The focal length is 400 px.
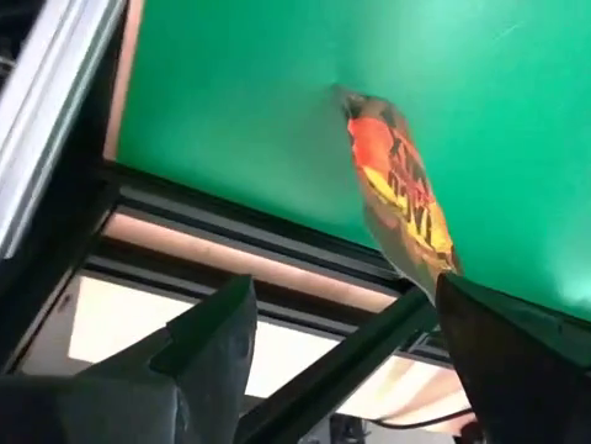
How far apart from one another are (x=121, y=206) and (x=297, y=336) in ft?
0.46

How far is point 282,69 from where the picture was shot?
19.8cm

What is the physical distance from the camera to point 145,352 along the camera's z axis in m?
0.07

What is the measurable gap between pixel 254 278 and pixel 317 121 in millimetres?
105

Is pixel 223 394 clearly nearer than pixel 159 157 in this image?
Yes

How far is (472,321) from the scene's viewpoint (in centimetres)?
8.9

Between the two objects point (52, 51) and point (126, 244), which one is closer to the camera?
point (52, 51)

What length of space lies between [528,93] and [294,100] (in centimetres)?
12.6

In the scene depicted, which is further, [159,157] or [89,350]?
[89,350]

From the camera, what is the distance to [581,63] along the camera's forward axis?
0.654ft

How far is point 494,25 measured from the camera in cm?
18.8

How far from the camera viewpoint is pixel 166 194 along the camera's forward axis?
8.63 inches

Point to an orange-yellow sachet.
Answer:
(399, 185)

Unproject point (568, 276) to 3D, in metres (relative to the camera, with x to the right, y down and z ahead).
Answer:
(0.203, 0.041, 0.286)

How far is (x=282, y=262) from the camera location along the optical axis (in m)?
0.25

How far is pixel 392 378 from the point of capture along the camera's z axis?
1.066ft

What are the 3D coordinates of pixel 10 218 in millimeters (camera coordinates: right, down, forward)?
(-93, -1, 134)

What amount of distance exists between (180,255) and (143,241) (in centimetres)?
2.3
